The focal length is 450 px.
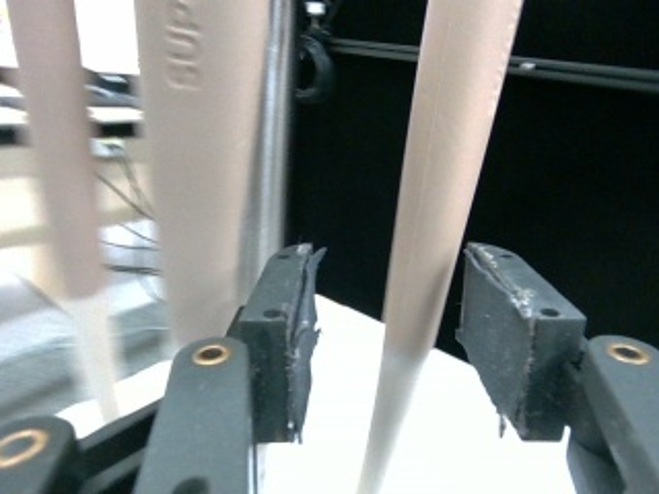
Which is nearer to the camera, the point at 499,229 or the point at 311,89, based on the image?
the point at 499,229

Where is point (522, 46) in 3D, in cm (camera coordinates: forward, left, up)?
(101.5, -44.9, 46.9)

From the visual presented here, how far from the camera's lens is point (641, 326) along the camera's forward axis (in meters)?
0.992

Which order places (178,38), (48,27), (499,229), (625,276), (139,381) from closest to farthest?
(178,38) < (48,27) < (139,381) < (625,276) < (499,229)

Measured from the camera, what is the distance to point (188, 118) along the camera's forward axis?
0.260ft

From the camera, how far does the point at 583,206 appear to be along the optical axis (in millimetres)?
1012

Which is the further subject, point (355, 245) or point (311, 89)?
point (355, 245)

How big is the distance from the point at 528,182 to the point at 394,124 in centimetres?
40.6

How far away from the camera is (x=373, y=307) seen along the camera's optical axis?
4.904 feet

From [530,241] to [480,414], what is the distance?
745mm

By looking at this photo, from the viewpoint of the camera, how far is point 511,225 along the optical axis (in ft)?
3.707

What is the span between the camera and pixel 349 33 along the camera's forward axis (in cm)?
129.0

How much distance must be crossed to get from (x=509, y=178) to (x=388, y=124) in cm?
37.9

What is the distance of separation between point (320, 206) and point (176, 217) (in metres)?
1.440

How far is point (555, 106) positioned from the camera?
0.997 metres

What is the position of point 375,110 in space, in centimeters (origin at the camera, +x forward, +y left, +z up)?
(129.2, -13.6, 39.7)

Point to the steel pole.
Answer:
[272,134]

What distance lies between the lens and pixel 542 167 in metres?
1.050
